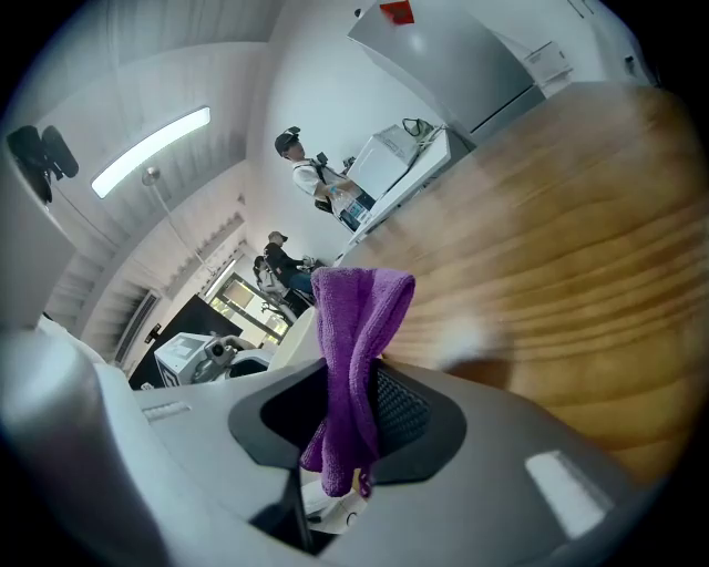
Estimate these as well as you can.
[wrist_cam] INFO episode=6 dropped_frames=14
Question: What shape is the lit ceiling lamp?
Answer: Long, narrow strip

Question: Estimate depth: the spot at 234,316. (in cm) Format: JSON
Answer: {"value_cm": 422}

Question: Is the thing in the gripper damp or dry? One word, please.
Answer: Unknown

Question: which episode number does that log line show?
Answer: Episode 6

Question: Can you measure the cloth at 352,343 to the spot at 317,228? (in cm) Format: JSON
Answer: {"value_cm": 290}

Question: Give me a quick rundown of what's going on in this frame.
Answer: A gripper is holding a bunched purple cloth next to a wooden surface, seen through a tilted fisheye view. Behind it is a white-walled room with a few people, at least two of them in caps, plus a large grey appliance and some other equipment. A bright light is on overhead.

